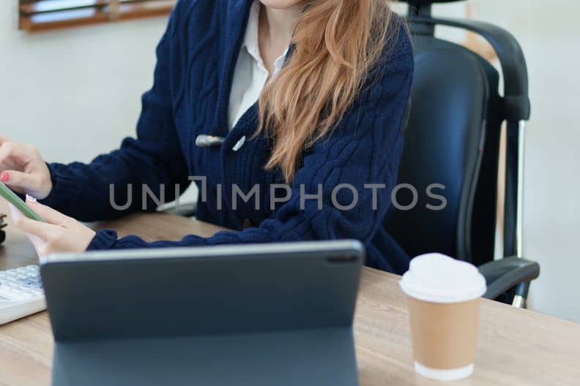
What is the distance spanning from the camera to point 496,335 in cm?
138

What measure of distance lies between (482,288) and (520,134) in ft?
2.67

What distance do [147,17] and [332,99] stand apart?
992 millimetres

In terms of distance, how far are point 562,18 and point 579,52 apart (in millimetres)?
113

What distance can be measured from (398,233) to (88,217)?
1.85ft

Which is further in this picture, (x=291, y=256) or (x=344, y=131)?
(x=344, y=131)

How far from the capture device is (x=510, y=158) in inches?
79.2

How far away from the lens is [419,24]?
202cm

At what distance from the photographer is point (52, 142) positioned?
2.40 m

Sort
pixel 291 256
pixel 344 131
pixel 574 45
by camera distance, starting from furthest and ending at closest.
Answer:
pixel 574 45, pixel 344 131, pixel 291 256

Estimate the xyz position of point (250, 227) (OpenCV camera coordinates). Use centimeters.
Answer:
(-7, 6, 182)

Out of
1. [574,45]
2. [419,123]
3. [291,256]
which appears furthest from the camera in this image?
[574,45]

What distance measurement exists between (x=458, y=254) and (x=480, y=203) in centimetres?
14

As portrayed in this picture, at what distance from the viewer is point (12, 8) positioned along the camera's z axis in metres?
2.28

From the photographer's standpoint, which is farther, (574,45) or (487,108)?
(574,45)

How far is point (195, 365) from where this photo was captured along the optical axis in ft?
3.91

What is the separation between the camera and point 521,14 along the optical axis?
10.9 feet

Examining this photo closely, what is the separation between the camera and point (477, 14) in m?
3.39

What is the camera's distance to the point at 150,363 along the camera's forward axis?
1188mm

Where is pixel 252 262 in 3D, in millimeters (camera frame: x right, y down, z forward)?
(-39, 72, 1126)

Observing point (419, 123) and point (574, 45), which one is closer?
point (419, 123)

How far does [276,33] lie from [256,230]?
45 centimetres

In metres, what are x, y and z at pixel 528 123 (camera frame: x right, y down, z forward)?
(0.73, -0.21, 3.39)
